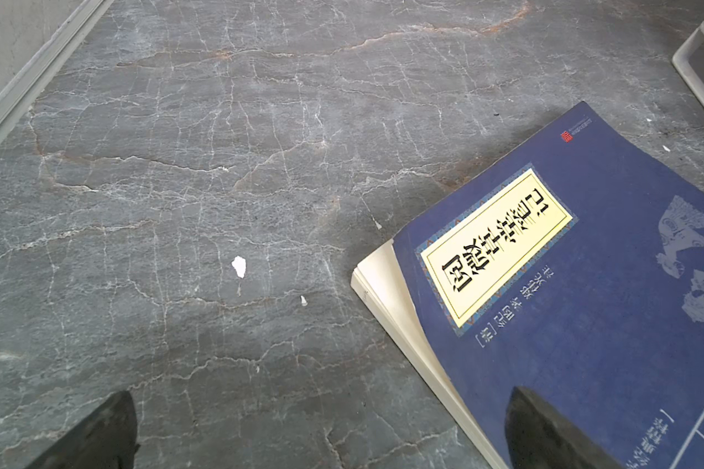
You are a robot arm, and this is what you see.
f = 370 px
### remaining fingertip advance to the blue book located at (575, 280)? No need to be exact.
7 centimeters

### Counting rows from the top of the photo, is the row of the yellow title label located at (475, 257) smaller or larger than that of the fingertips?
Smaller

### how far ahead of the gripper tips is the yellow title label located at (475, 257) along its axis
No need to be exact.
7 centimeters

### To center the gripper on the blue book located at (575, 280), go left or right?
Right

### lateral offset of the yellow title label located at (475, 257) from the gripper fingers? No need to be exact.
7 centimeters to the right

